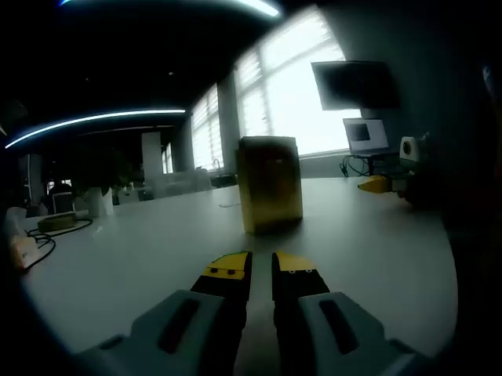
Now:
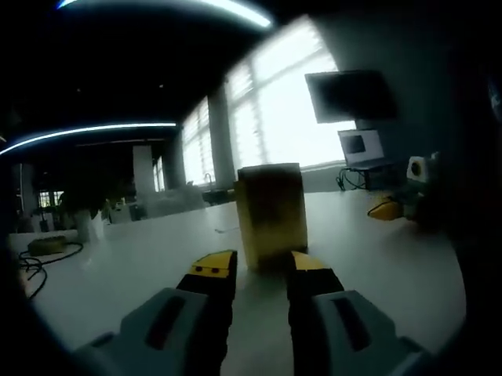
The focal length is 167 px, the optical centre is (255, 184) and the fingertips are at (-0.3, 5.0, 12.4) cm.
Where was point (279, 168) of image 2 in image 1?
[276, 141]
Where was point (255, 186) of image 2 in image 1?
[253, 155]
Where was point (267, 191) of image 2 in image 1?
[264, 160]
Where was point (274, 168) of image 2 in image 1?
[271, 140]
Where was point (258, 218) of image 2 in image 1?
[255, 187]
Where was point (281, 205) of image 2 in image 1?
[279, 177]
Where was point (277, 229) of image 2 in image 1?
[273, 200]
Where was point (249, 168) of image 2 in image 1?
[249, 138]
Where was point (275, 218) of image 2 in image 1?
[272, 189]
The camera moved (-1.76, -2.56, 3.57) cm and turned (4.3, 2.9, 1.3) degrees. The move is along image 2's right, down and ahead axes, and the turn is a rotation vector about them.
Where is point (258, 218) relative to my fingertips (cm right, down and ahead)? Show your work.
Same point in image 1: (255, 187)
Lens distortion: too large to triangulate
Estimated depth: about 24.7 cm
Right of the camera: about 0.4 cm
Down from the camera: about 5.3 cm
From the fingertips = (right, down, depth) - fingertips = (0.4, 5.3, 24.7) - (-0.3, 5.0, 12.4) = (0.7, 0.3, 12.3) cm
Between the fingers? no
